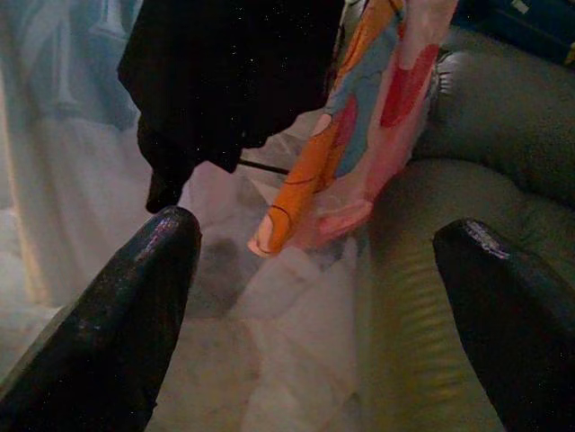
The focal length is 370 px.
Input: Camera distance of the surface at (239, 348), in millimeters? A rough figure will do. Spell it out.
Output: seven hundred ninety-seven millimetres
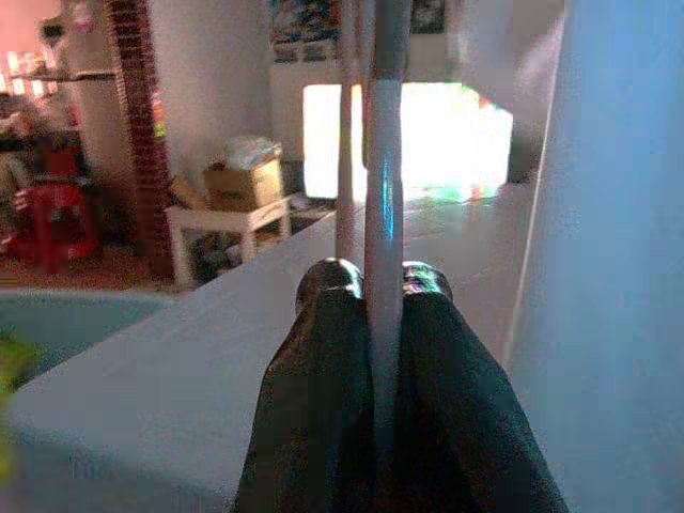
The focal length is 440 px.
Input: Camera distance of the thin upright grey rod near (384, 150), in millimeters? A rough figure will do. Spell it out.
Output: seventy-five millimetres
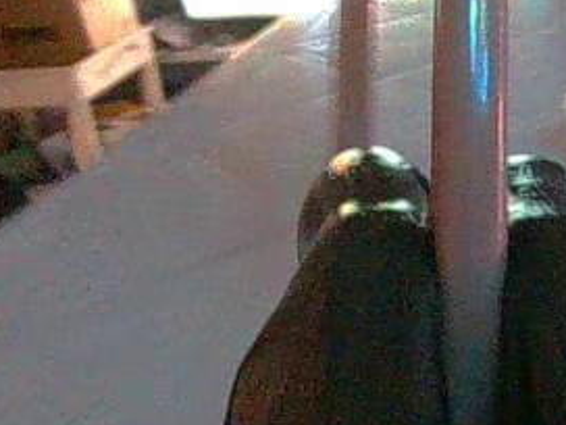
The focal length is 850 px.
Input: Camera distance of the surface at (446, 311), in millimeters? A rough figure will do. Spell it out.
Output: sixty-nine millimetres
